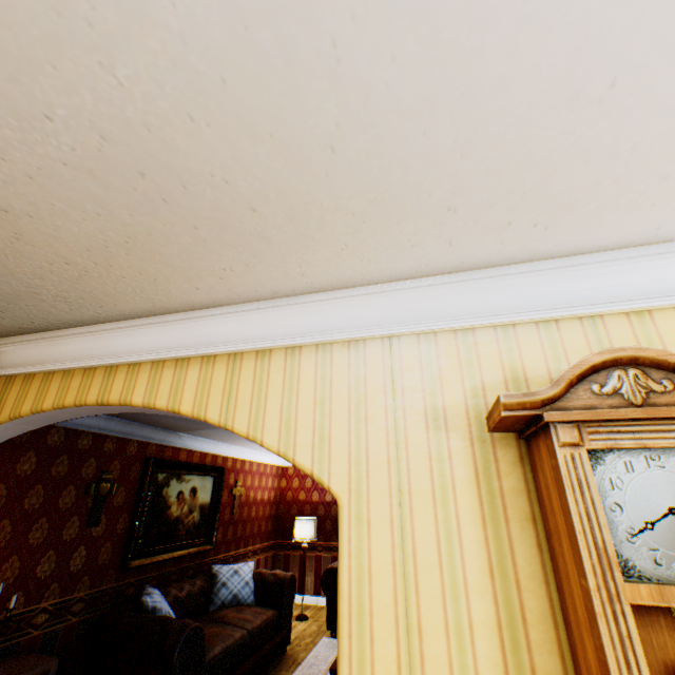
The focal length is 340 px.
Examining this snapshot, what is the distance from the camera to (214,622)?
455 cm

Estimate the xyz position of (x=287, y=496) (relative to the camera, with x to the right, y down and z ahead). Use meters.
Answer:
(-1.32, 4.18, 8.88)

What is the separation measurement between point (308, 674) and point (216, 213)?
619 cm

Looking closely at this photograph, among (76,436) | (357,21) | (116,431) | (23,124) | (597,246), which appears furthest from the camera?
(116,431)

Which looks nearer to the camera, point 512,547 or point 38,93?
point 38,93

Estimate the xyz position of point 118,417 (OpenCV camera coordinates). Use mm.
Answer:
(-2872, 1045, 4430)

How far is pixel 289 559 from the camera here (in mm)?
8258

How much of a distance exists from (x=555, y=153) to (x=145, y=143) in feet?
3.77

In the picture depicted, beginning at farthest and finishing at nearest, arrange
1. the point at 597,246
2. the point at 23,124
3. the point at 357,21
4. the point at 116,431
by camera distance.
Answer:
1. the point at 116,431
2. the point at 597,246
3. the point at 23,124
4. the point at 357,21

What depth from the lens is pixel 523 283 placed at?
1.42 metres

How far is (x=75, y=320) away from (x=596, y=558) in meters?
2.47

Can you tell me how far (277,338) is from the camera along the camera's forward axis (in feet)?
5.52

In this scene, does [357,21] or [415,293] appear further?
[415,293]

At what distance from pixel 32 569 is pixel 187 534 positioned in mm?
2361

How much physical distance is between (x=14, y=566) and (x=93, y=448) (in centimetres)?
125

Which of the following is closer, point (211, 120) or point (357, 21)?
point (357, 21)

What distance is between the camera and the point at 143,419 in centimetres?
454

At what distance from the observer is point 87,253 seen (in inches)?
54.1

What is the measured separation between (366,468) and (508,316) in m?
0.86

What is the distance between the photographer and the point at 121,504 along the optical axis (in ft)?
14.8

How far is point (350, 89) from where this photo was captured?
806mm

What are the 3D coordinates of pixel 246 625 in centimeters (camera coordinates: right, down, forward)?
(-124, 393, 460)

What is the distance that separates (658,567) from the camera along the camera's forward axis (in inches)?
31.5
